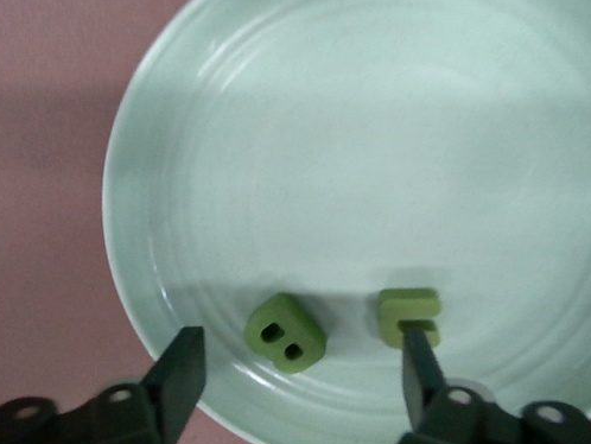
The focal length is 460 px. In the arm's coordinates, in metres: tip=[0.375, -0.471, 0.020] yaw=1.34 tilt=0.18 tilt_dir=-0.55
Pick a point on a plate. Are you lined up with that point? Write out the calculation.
Plate: pixel (405, 101)
Spot straight below the gripper: (307, 335)
Offset right in the picture ≈ 0.036 m
Offset up in the picture ≈ 0.090 m
Picture right, in the arm's axes = (cos(yaw), sin(yaw)) = (cos(1.34), sin(1.34)) = (0.229, 0.973)
Picture up, in the arm's axes = (-sin(yaw), cos(yaw)) = (-0.973, 0.229)
Move = offset right × picture right + offset up × picture up = 0.036 × (0.229, 0.973) + 0.090 × (-0.973, 0.229) = (-0.079, 0.056) m
New position = tip + move = (0.375, -0.471) + (-0.079, 0.056) = (0.296, -0.415) m
Length of the move = √((-0.079)² + 0.056²) = 0.097 m
Lined up (within 0.02 m)? 0.097 ≥ 0.02, so no
